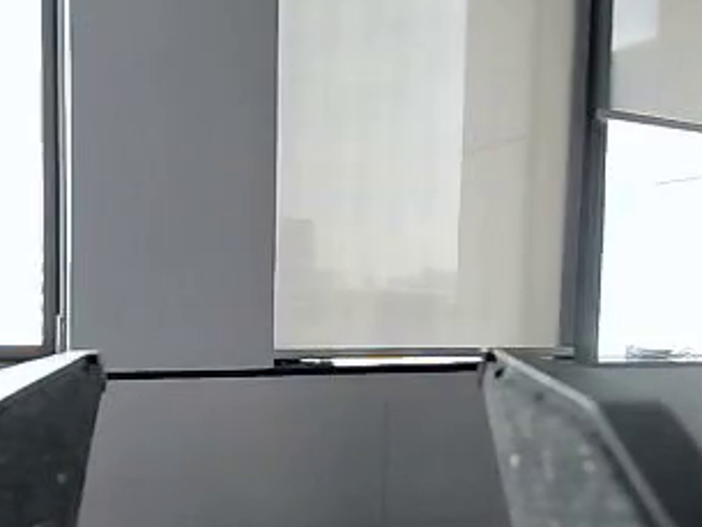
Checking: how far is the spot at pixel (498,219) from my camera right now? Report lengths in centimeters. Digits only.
201.3

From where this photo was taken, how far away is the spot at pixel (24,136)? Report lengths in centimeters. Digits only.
149.1

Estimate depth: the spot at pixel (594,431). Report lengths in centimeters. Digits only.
7.3

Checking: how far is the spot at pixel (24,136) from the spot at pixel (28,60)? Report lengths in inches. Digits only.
6.3

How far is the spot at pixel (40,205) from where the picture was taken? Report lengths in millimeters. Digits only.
1499

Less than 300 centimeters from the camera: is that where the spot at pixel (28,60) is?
Yes.

